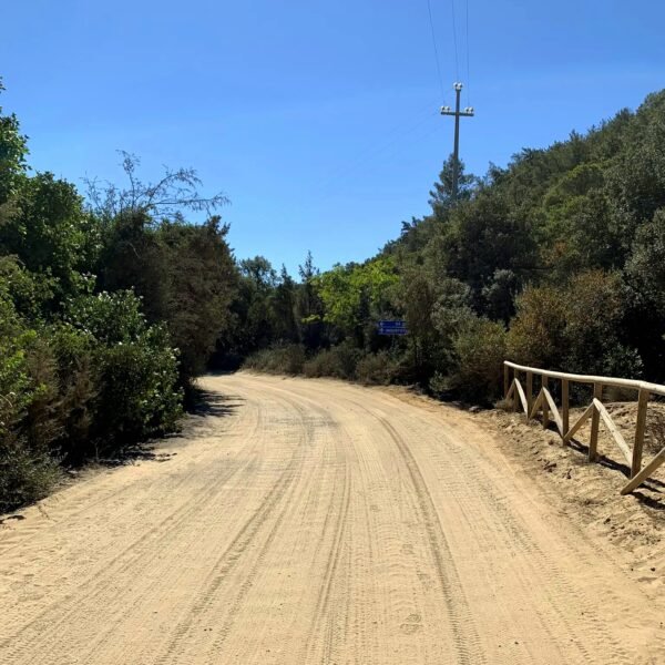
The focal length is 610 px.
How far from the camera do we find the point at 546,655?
3834 mm

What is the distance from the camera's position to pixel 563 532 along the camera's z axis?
20.7 ft

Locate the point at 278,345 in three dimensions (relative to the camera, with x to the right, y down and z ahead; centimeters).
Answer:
(-398, 94, 4538)

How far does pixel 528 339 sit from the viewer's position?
17.0 m

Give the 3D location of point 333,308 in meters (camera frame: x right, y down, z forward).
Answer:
(0.03, -1.43, 36.75)

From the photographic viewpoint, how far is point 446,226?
29250 millimetres

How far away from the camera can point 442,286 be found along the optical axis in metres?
25.6

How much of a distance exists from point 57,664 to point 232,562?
192 cm

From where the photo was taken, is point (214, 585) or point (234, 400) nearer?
point (214, 585)

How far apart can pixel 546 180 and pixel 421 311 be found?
35.3 meters

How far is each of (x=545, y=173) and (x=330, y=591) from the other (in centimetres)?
5793

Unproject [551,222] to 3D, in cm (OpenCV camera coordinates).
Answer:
(1185, -597, 3316)

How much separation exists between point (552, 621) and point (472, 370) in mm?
14741

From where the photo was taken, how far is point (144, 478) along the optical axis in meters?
9.38

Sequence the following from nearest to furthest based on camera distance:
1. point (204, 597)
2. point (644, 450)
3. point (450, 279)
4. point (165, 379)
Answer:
1. point (204, 597)
2. point (644, 450)
3. point (165, 379)
4. point (450, 279)

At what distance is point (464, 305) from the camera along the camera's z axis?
80.1 ft

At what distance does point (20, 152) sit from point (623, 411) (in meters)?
13.0

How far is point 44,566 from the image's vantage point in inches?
216

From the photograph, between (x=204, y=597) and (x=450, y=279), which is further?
(x=450, y=279)

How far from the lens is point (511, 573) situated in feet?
17.1

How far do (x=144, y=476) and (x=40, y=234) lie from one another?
7.33 meters

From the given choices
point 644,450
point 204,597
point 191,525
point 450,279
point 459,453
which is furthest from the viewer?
point 450,279
